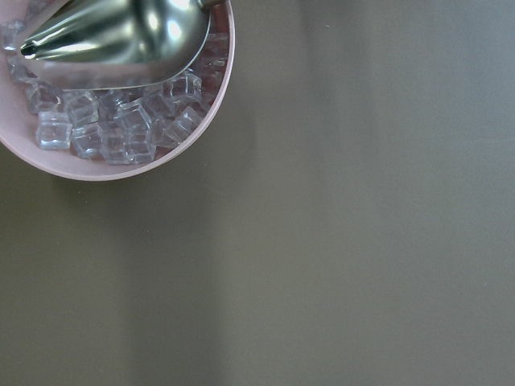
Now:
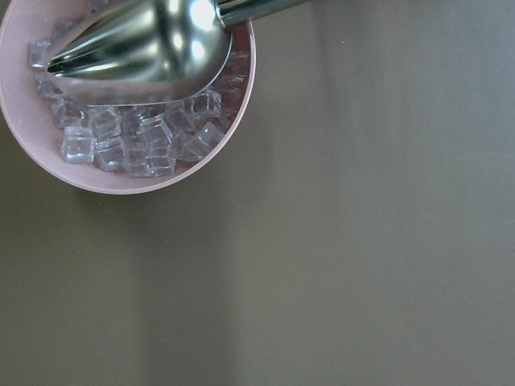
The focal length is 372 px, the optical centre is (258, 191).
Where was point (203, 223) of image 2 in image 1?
[185, 212]
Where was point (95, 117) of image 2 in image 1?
[70, 101]
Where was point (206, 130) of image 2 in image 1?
[186, 115]
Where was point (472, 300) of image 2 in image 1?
[458, 287]
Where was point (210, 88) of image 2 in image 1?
[189, 71]
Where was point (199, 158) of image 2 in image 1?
[179, 144]
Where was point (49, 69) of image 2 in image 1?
[22, 51]
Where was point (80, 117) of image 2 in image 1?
[56, 102]
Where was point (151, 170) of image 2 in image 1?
[130, 158]
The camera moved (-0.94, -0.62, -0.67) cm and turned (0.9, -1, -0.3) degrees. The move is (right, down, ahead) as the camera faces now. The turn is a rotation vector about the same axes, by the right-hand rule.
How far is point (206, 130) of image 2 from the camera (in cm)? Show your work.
Match in image 1: (186, 115)
Lens distortion: small
Corrected for the turn = (186, 115) rotated by (-0.9, 1, 0.3) degrees = (193, 121)
Parallax in x = 193 - 206 = -13 px
Pixels from centre = 193 - 258 = -65 px
Depth = (focal length * move right - pixels from centre * move ahead) / parallax = (372 * (-0.94) - (-65) * (-0.67)) / (-13) = (-349.68 - 43.55) / (-13) = -393.23 / (-13) = 30.2 cm
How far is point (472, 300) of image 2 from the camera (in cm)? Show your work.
Match in image 1: (458, 287)
Lens distortion: small
Corrected for the turn = (458, 287) rotated by (-0.9, 1, 0.3) degrees = (467, 295)
Parallax in x = 467 - 472 = -5 px, too small to triangulate
Estimated depth: about 35.1 cm
